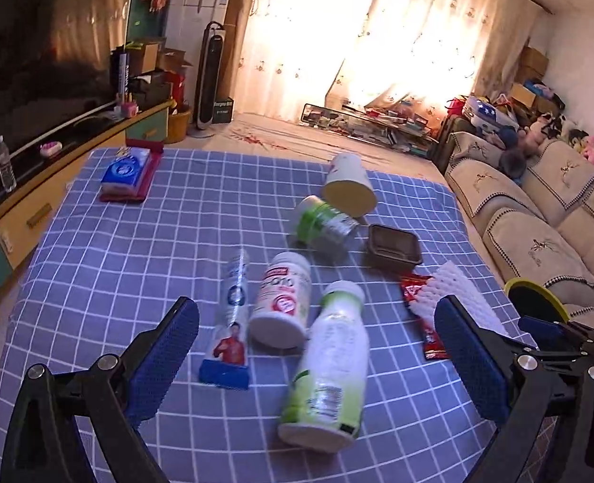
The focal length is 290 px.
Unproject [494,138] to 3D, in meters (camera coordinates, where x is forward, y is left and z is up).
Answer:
(1.875, -1.613, 0.821)

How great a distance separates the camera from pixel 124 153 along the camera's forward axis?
0.357m

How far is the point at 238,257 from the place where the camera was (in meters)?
0.272

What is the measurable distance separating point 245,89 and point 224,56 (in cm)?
44.8

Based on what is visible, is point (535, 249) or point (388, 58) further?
point (388, 58)

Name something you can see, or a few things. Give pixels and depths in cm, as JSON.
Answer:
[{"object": "red label", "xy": [281, 300], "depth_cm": 23.0}, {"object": "tipped paper cup", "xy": [348, 186], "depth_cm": 38.4}, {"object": "dark plastic tray", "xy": [393, 247], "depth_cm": 34.9}, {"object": "red wrapper", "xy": [423, 326], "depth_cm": 29.0}, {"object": "green-and-white milk bottle", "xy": [328, 368], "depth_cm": 18.3}, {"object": "crushed green-labelled plastic bottle", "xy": [323, 224], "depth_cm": 32.5}]

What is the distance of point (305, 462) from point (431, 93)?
3048 mm

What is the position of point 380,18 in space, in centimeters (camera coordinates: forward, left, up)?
(201.4, -74.2, 203.3)

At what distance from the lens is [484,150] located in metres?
1.856

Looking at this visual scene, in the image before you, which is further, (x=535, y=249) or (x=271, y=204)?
(x=535, y=249)

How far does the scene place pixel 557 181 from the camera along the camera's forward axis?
1422mm

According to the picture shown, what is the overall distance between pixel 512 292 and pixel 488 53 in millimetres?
2857

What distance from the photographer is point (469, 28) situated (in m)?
1.867

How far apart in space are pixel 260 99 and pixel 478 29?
7.684ft

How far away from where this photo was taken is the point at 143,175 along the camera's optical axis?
1.202ft

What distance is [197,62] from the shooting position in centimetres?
196.5

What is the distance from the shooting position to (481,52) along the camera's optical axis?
6.541 feet

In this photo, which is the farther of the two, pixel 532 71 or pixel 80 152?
pixel 532 71
